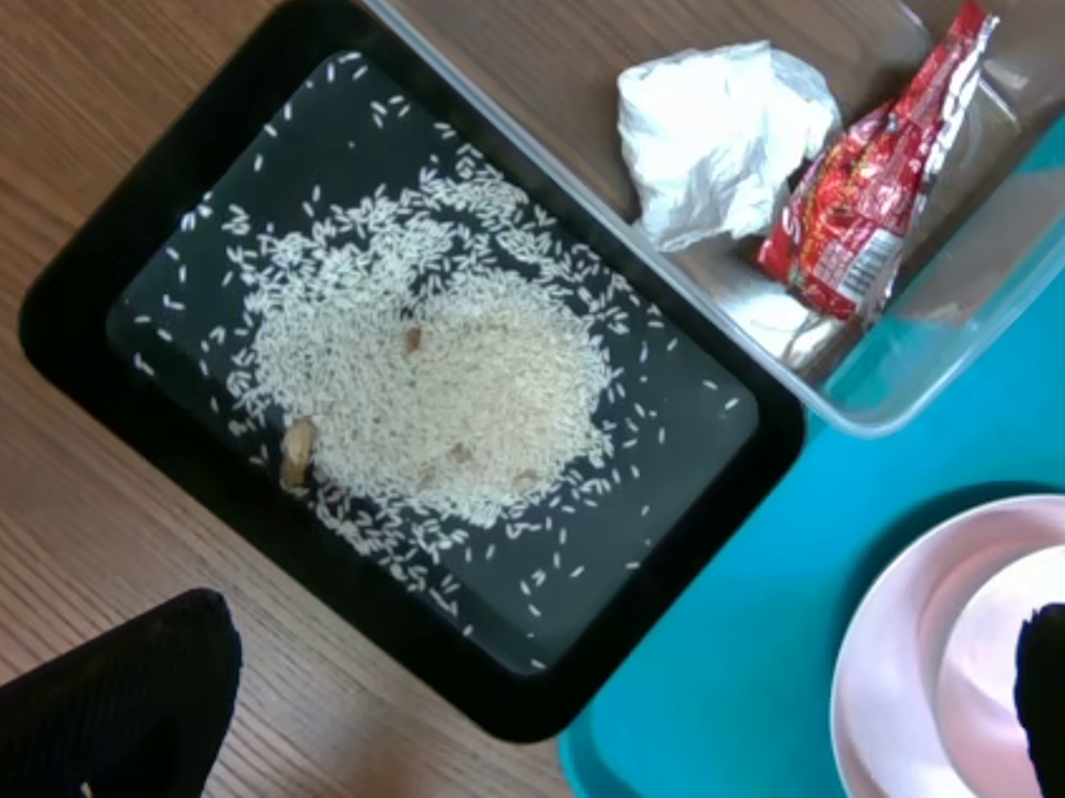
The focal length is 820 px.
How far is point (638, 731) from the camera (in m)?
0.368
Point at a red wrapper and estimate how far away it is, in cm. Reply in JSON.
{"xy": [834, 245], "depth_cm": 33.8}
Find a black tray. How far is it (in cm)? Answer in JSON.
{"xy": [519, 696], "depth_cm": 35.7}
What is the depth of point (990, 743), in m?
0.378
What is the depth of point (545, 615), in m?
0.366
